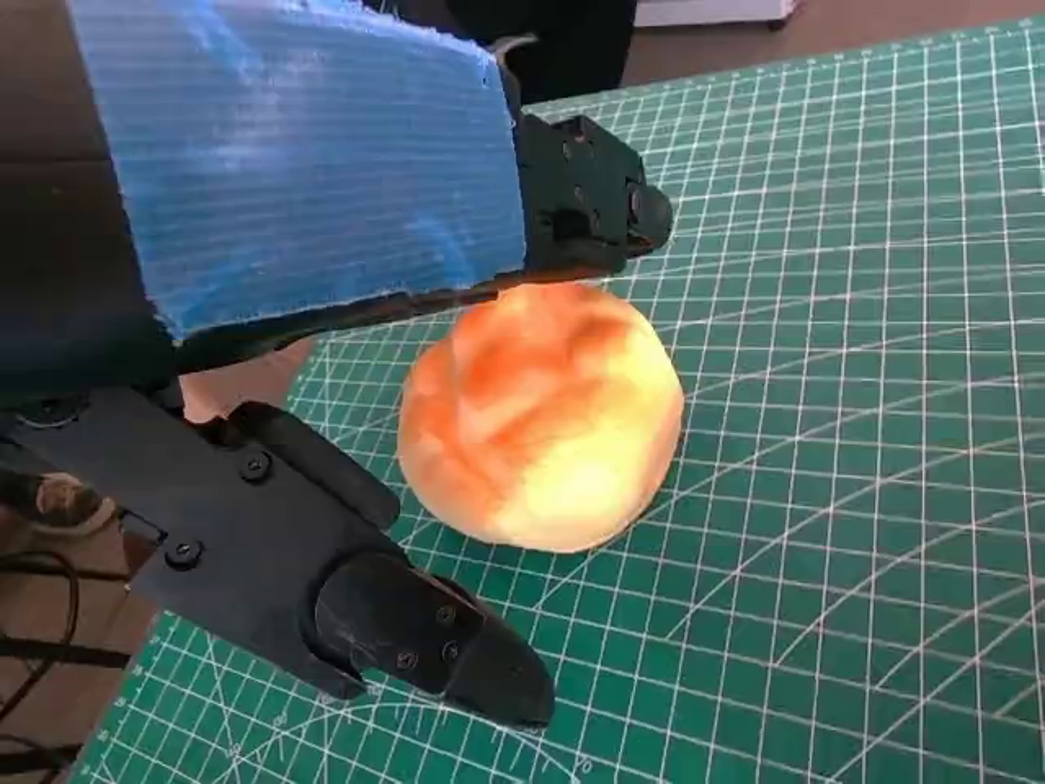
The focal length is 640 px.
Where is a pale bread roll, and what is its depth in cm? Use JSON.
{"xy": [542, 415], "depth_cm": 14.9}
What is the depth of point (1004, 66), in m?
0.211
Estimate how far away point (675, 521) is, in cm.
16.8
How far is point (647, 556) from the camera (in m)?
0.165
